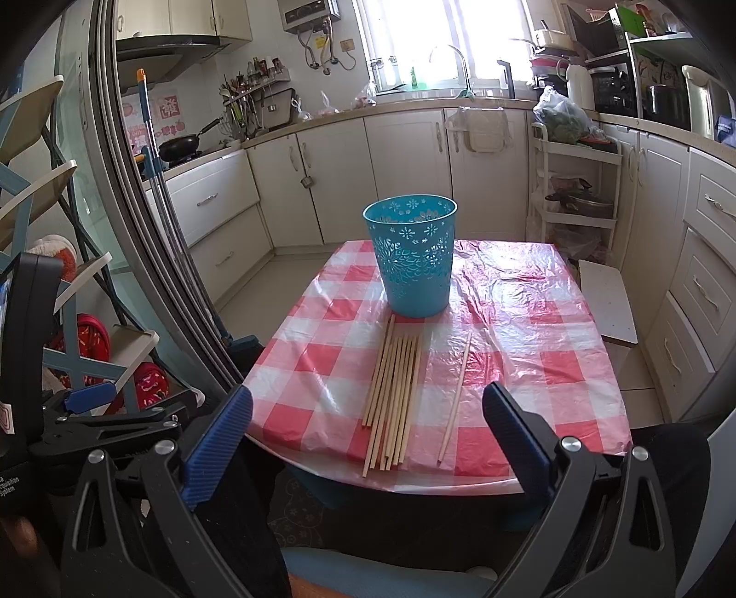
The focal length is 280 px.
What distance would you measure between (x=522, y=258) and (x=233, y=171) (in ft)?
4.699

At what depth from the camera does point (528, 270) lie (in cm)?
47.1

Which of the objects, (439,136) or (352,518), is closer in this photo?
(352,518)

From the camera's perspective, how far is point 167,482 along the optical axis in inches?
1.99

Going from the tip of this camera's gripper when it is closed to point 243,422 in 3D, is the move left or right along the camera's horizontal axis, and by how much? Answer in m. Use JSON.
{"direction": "left", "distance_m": 0.052}

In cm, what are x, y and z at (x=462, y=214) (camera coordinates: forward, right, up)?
(125.6, 45.5, 45.2)

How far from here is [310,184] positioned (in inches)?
53.65

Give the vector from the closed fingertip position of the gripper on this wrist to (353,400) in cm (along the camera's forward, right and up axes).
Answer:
(19.4, -1.8, -7.3)

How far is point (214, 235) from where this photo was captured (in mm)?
1250

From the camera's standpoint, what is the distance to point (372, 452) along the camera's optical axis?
259mm

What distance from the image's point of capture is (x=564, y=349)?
31.2 cm

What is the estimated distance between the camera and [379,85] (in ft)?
4.623

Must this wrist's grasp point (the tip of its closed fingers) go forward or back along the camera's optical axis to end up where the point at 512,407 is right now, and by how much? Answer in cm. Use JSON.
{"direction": "back", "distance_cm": 3.9}

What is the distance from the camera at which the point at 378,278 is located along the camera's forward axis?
53.4cm

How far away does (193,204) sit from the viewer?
106.3cm

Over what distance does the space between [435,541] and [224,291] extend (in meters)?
1.429

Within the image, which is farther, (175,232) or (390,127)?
(390,127)

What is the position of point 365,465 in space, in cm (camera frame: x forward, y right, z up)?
(25.1, -0.3, -15.7)

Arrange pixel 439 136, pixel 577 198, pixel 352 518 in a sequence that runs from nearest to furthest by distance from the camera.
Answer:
pixel 352 518 < pixel 577 198 < pixel 439 136

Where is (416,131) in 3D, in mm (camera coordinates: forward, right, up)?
(1076, 219, 789)

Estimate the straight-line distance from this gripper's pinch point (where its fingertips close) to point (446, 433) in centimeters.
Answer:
18.4

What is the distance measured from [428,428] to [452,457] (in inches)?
1.69

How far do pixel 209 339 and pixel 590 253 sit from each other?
4.695 ft

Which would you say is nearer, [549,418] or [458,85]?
[549,418]

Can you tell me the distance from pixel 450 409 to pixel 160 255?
1.839 feet

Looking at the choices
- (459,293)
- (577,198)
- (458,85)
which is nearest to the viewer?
(459,293)

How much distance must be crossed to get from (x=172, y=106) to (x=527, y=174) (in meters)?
2.199
